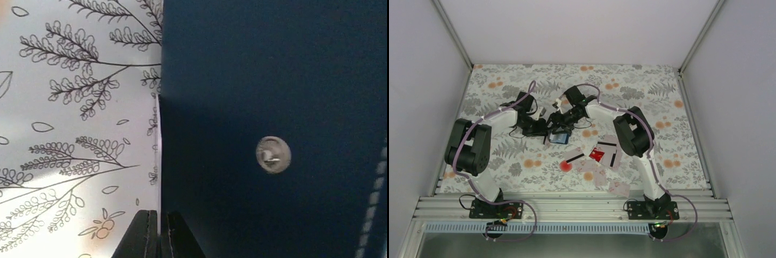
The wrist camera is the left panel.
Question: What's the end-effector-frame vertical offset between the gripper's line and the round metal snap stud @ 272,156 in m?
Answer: Go 0.028 m up.

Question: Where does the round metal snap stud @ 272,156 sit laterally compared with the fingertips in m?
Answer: Looks like 0.028 m right.

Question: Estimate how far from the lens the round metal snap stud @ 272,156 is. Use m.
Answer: 0.079 m or so.

